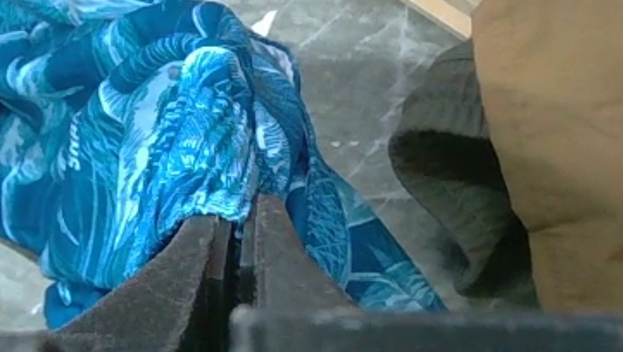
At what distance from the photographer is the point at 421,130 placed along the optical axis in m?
0.367

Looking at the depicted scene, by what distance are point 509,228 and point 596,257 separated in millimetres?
45

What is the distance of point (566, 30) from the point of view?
33.0 cm

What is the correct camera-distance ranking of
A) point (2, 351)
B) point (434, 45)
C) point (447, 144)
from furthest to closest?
point (434, 45)
point (447, 144)
point (2, 351)

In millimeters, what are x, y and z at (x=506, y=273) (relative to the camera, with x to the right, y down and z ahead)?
(100, 49, 395)

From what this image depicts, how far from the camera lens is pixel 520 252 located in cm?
38.8

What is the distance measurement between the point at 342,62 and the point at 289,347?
43.6cm

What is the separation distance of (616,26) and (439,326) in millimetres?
324

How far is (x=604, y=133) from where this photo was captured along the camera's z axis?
32.9cm

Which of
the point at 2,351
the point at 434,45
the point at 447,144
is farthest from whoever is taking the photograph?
the point at 434,45

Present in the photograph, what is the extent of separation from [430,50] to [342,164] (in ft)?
0.307

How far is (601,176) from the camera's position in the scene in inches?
13.10

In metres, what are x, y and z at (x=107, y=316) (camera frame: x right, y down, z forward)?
(-0.023, 0.016, 0.084)

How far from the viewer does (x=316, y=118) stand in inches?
17.72

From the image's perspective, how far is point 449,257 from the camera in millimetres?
424

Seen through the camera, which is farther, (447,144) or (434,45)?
(434,45)

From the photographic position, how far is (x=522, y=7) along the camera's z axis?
333 mm

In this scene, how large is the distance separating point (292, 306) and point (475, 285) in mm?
327

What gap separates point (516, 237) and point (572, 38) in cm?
10.6

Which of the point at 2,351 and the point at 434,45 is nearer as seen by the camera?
the point at 2,351

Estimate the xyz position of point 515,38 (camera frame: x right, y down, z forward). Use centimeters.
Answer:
(9.0, -6.1, 33.4)

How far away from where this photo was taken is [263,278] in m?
0.096
